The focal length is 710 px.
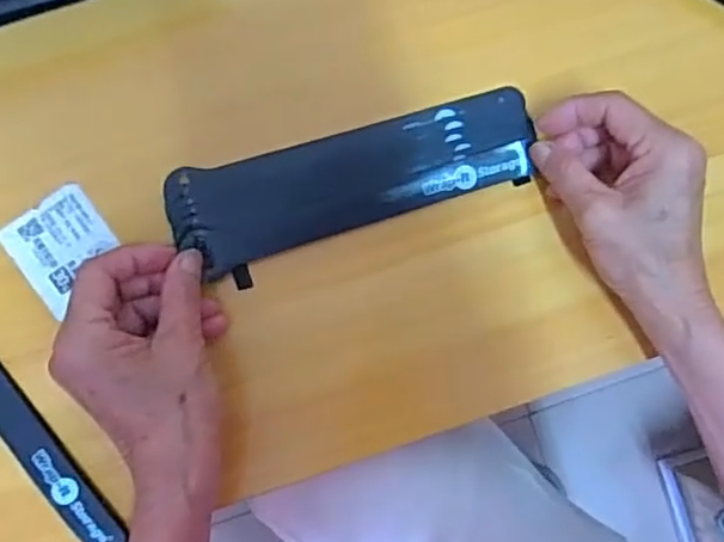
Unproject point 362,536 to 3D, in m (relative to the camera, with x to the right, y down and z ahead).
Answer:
(0.002, 0.153, 0.401)

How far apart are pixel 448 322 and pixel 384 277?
0.144ft

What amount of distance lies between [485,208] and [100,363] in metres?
0.210

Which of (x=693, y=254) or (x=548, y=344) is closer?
(x=693, y=254)

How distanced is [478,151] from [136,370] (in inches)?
8.12

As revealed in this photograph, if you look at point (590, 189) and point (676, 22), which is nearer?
point (590, 189)

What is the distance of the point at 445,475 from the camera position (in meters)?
0.396

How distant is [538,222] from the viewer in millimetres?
384

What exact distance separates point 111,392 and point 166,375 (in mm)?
24

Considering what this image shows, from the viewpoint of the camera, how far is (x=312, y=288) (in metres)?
0.390

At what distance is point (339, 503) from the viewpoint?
0.397 metres

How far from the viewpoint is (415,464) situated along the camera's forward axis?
391 millimetres

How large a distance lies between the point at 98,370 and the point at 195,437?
5.2 centimetres

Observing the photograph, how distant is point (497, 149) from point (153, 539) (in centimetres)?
25.6

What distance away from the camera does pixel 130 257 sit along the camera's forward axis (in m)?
0.351

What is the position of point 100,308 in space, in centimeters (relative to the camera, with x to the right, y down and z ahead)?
(-11.7, 1.8, 33.0)

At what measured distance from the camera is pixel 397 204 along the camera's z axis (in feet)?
1.275

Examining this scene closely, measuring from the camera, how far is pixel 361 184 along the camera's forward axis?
389 millimetres

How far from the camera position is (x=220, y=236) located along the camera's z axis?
383mm

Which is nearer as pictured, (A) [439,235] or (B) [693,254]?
(B) [693,254]

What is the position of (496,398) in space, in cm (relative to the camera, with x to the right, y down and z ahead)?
(7.6, 7.2, 38.8)
